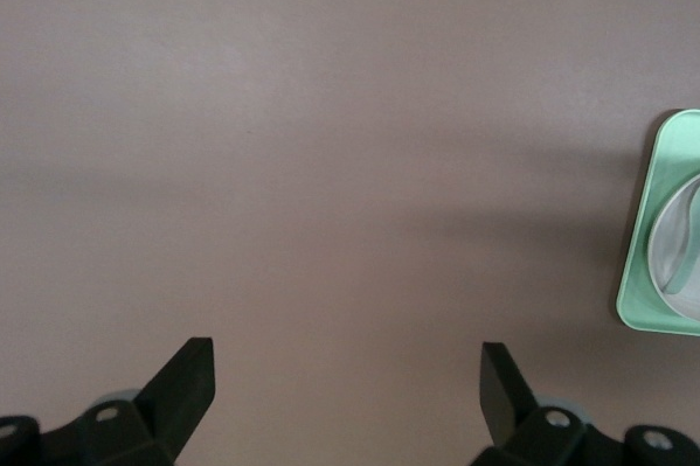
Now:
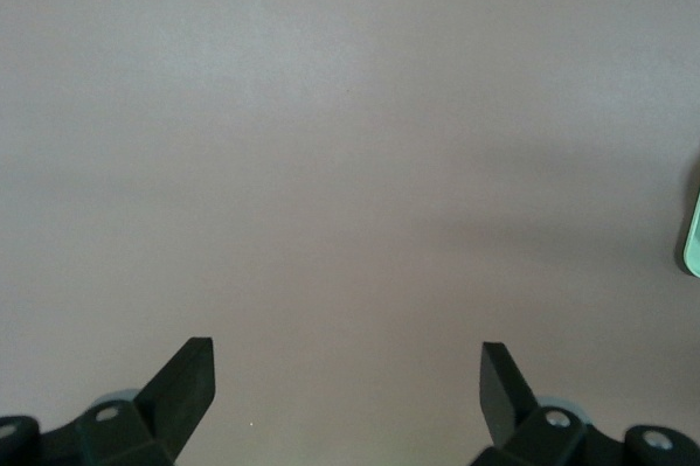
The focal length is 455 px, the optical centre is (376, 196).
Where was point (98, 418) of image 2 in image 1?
on the gripper
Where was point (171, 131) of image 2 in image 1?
[44, 177]
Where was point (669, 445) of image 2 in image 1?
on the gripper
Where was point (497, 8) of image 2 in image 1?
[412, 41]
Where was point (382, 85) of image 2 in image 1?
[287, 126]
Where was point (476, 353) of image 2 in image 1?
[402, 413]
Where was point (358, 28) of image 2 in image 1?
[257, 62]
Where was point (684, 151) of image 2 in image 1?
[615, 195]
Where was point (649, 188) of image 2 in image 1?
[580, 235]
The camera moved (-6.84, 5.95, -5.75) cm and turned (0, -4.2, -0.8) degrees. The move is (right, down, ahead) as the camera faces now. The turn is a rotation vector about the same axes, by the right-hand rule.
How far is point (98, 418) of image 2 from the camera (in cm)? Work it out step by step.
In image 1: it moves with the camera, so can't triangulate
Estimated depth ≈ 10.2 cm
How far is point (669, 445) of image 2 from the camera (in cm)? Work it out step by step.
In image 1: it moves with the camera, so can't triangulate
Estimated depth ≈ 9.3 cm
